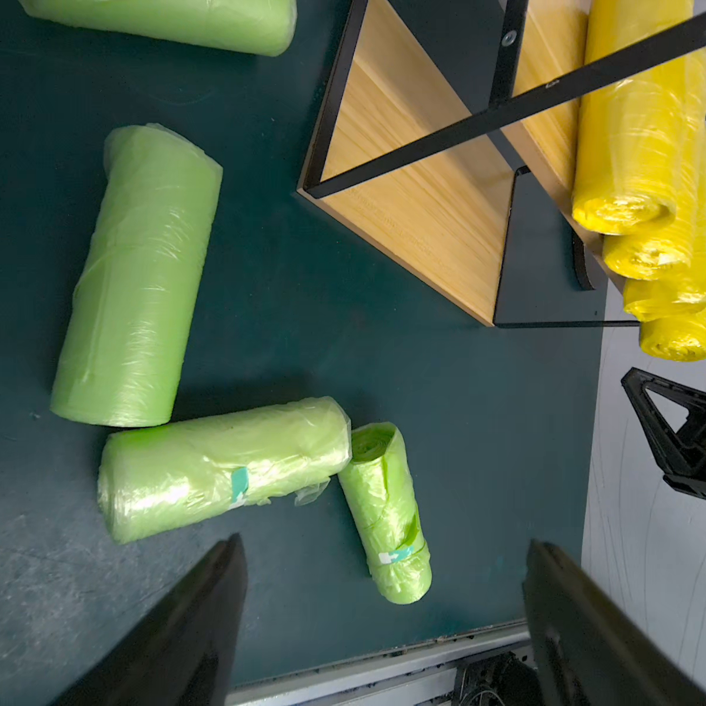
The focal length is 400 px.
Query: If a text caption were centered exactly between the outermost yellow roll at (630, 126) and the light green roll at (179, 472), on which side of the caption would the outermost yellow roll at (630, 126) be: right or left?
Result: right
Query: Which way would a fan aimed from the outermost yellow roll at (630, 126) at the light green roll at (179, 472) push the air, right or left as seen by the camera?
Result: left
